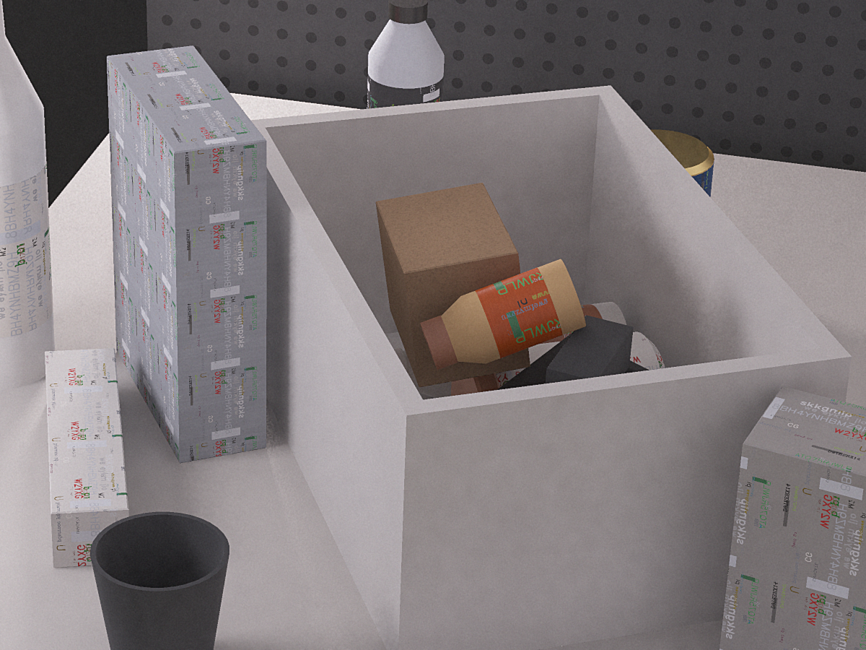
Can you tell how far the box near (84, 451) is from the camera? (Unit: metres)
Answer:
Approximately 1.52 metres
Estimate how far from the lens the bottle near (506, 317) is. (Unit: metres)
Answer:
Approximately 1.46 metres
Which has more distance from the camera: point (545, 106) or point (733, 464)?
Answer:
Point (545, 106)
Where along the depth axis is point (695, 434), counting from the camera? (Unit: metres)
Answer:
Approximately 1.38 metres
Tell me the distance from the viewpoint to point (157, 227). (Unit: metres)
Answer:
Approximately 1.54 metres
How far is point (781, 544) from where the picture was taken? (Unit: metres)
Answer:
Approximately 1.34 metres
